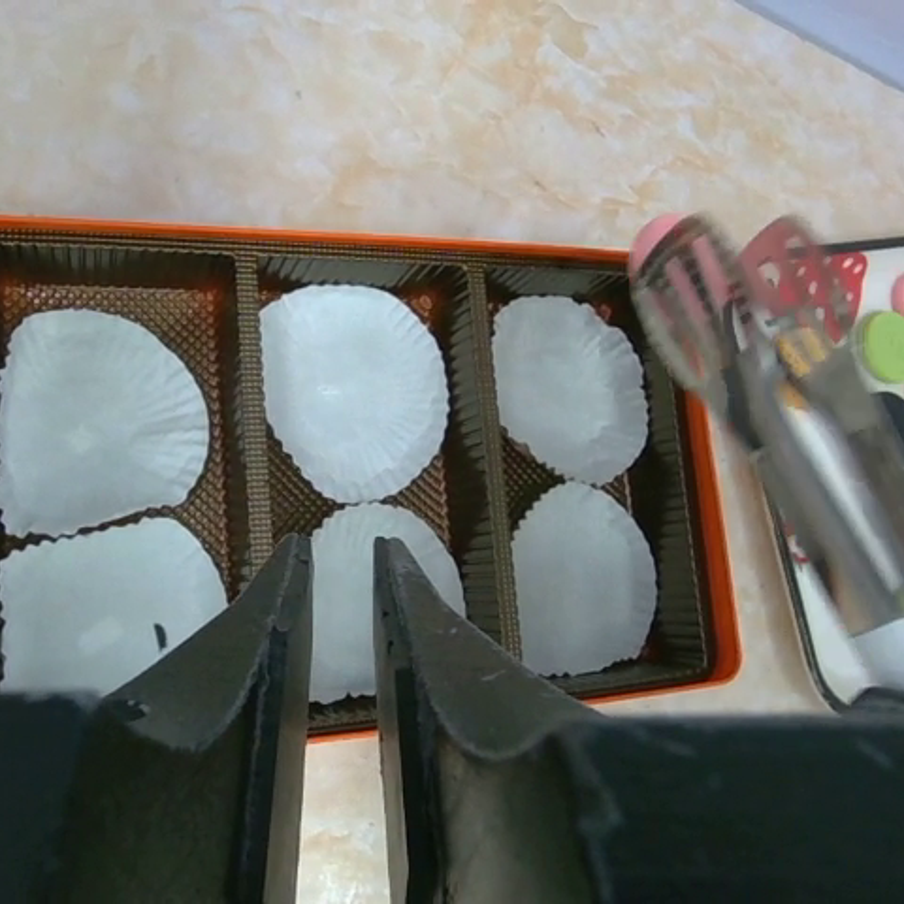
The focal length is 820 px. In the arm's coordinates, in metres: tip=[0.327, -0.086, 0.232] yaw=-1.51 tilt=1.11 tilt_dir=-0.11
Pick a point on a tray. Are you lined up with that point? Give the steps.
Tray: at (185, 277)
Spot straight below the gripper: (183, 595)
Offset right in the image ≈ -0.008 m
Offset up in the image ≈ 0.135 m
Image right, in the arm's axes = (cos(yaw), sin(yaw)) = (cos(-1.51), sin(-1.51)) = (0.061, -0.998)
Image up, in the arm's axes = (-sin(yaw), cos(yaw)) = (0.998, 0.061)
Move = offset right * image right + offset up * image up = -0.008 * (0.061, -0.998) + 0.135 * (0.998, 0.061) = (0.134, 0.016) m
Target = tip + move = (0.327, -0.086) + (0.134, 0.016) = (0.461, -0.070) m
Distance to move = sqrt(0.134^2 + 0.016^2) = 0.135 m
Lined up (within 0.02 m)? 0.135 >= 0.02, so no
